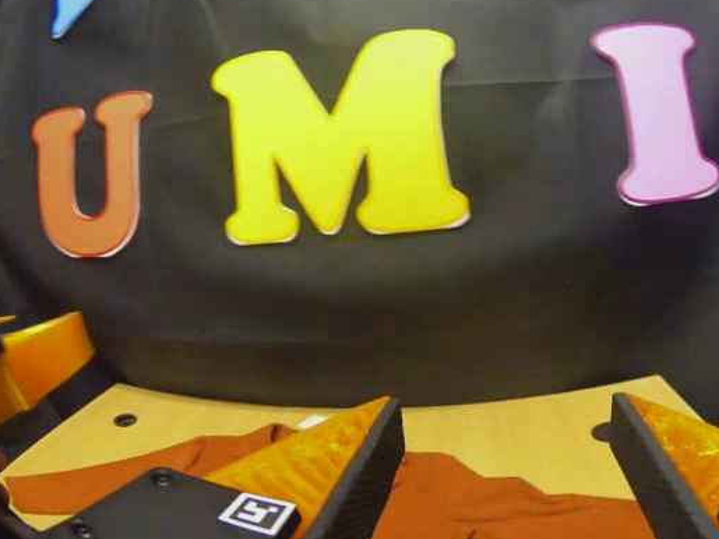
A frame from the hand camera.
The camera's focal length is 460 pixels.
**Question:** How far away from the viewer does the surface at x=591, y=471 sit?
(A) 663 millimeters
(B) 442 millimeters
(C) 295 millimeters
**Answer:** B

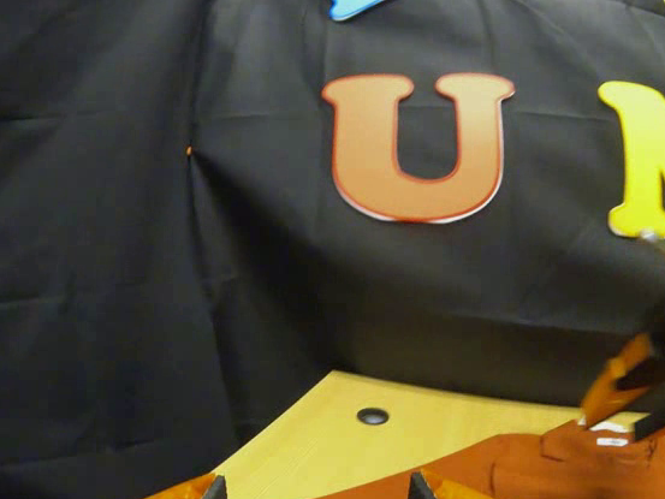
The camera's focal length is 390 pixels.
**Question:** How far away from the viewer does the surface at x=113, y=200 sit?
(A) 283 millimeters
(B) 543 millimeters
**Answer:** B

